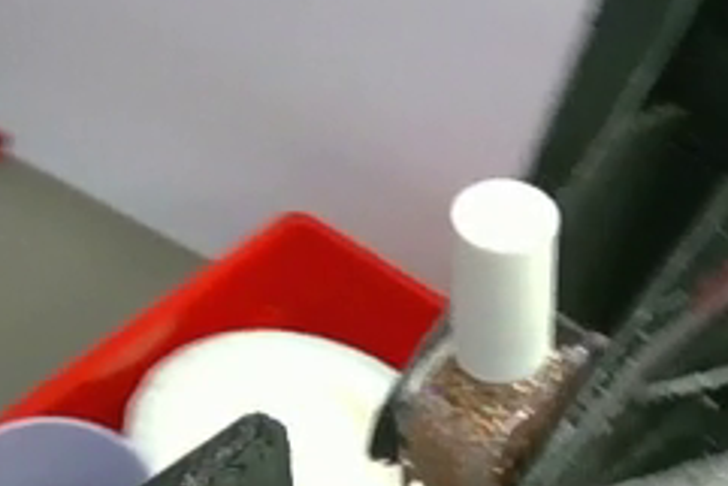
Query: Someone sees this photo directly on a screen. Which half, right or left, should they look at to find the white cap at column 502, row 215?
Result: right
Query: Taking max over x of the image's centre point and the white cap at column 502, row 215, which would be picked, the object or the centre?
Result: the object
